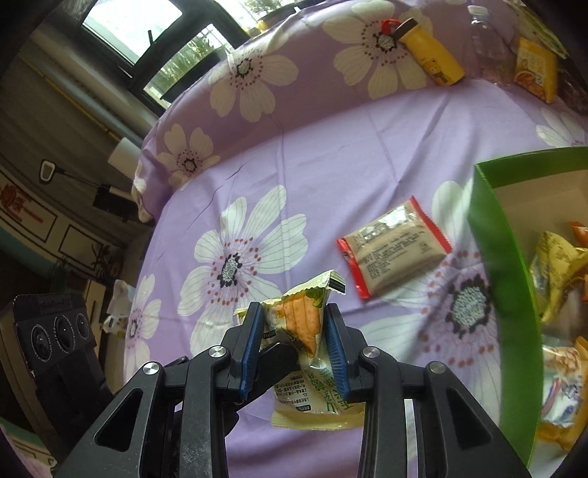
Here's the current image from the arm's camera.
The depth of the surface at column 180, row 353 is 292 mm.
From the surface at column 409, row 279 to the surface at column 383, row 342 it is 60 mm.
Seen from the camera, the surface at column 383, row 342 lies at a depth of 170 mm.
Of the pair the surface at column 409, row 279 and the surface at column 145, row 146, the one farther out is the surface at column 145, row 146.
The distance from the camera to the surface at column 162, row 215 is 554 mm.
